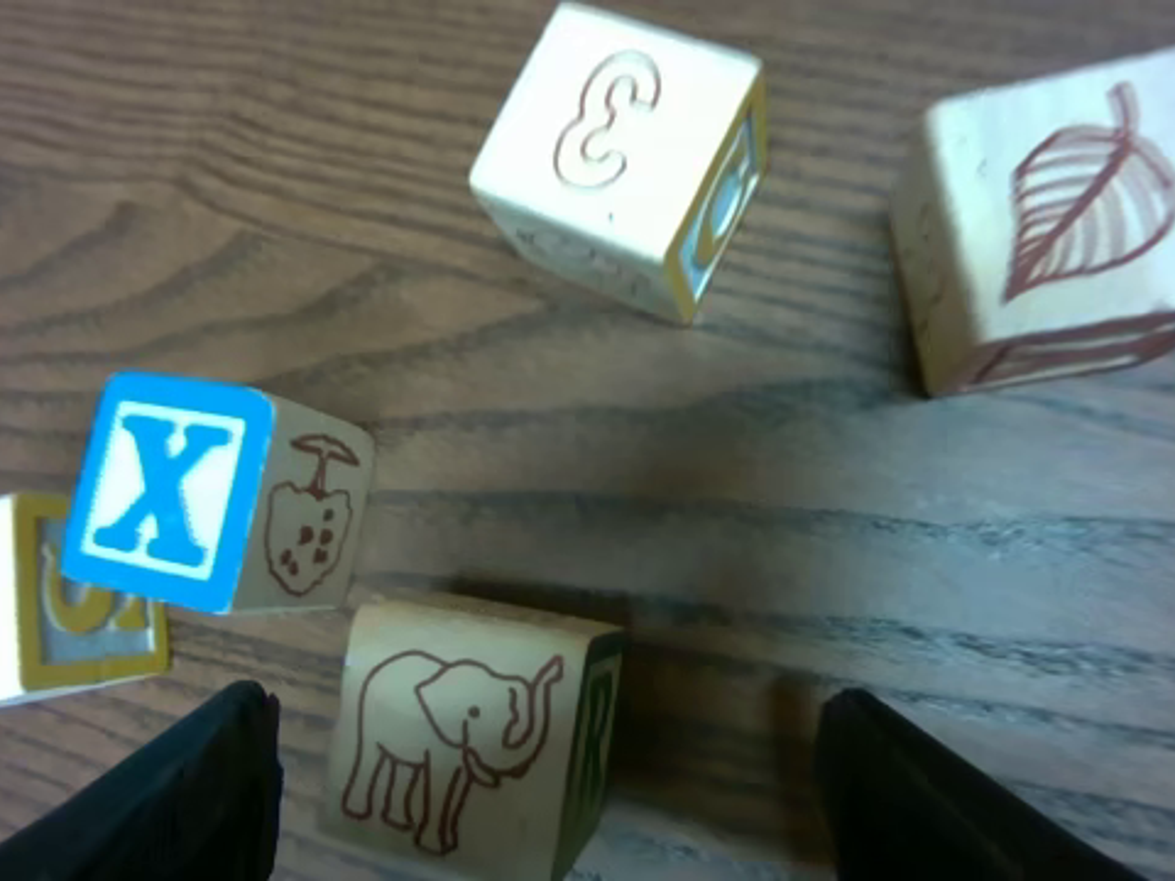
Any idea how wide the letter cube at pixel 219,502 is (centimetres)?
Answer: 4.1
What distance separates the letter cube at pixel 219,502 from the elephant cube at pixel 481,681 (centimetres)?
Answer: 4.4
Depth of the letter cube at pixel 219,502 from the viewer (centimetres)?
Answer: 10.7
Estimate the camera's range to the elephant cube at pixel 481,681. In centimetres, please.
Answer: 9.4
